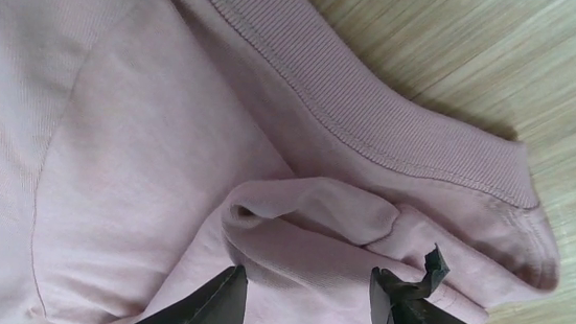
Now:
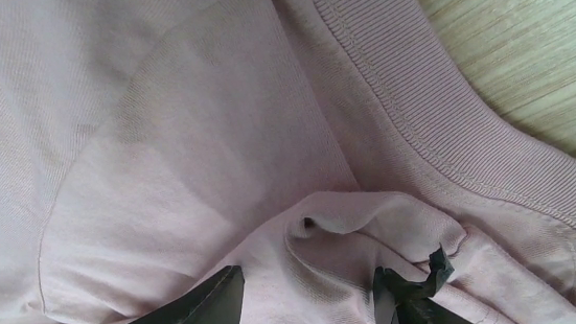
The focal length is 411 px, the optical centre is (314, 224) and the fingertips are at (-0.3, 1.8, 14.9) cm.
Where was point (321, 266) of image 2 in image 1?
[264, 252]
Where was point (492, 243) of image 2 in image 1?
[428, 220]
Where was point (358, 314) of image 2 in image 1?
[319, 298]
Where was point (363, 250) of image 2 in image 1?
[306, 235]
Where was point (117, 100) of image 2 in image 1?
[62, 111]
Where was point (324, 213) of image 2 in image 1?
[252, 200]
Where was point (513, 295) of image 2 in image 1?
[462, 272]
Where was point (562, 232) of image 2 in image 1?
[495, 206]
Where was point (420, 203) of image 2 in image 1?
[346, 185]
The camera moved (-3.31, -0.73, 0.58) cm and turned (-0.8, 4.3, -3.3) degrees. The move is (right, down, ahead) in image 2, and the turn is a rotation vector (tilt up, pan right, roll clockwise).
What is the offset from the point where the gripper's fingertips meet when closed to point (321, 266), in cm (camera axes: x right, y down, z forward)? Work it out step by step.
In image 1: (264, 252)
Lens distortion: small
Corrected for the turn = (264, 252) rotated by (0.8, -4.3, 3.3) degrees = (231, 243)
Shift in x = 231 - 321 = -90 px
Pixels from centre = 231 - 314 = -83 px
Depth = (focal length * move right - pixels from centre * move ahead) / shift = (411 * (-3.31) - (-83) * 0.58) / (-90) = (-1360.41 - (-48.14)) / (-90) = -1312.27 / (-90) = 14.6 cm
Right of the camera = (x - centre x) * depth / focal length = (321 - 314) * 14.6 / 411 = 0.2 cm
Down from the camera = (y - centre y) * depth / focal length = (266 - 224) * 14.6 / 411 = 1.5 cm
From the fingertips = (right, down, depth) - fingertips = (0.2, 1.5, 14.6) - (-0.3, 1.8, 14.9) = (0.5, -0.3, -0.3) cm
Would closing now pinch that exact spot? yes
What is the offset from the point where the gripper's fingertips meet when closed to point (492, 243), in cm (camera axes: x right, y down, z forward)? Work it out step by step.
In image 1: (428, 220)
Lens distortion: small
Corrected for the turn = (428, 220) rotated by (0.8, -4.3, 3.3) degrees = (396, 220)
Shift in x = 396 - 492 = -96 px
Pixels from centre = 396 - 314 = 82 px
Depth = (focal length * move right - pixels from centre * move ahead) / shift = (411 * (-3.31) - 82 * 0.58) / (-96) = (-1360.41 - 47.56) / (-96) = -1407.97 / (-96) = 14.7 cm
Right of the camera = (x - centre x) * depth / focal length = (492 - 314) * 14.7 / 411 = 6.4 cm
Down from the camera = (y - centre y) * depth / focal length = (243 - 224) * 14.7 / 411 = 0.7 cm
From the fingertips = (right, down, depth) - fingertips = (6.4, 0.7, 14.7) - (-0.3, 1.8, 14.9) = (6.7, -1.1, -0.2) cm
Would closing now pinch that exact spot? no
